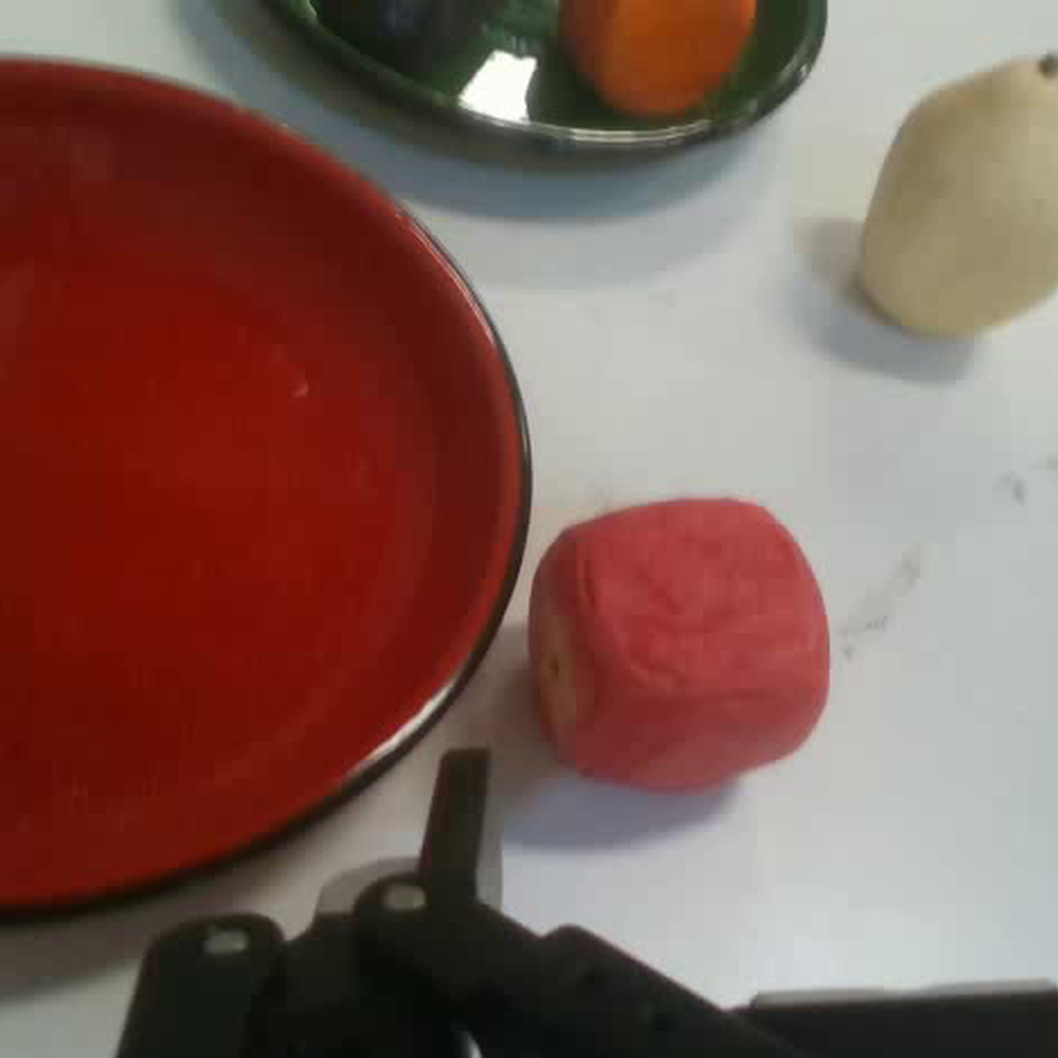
Wider than 1.4 inches? I mean the red block.

Yes.

Which of the red block and the red plate is the camera farther from? Answer in a sentence.

The red plate is further.

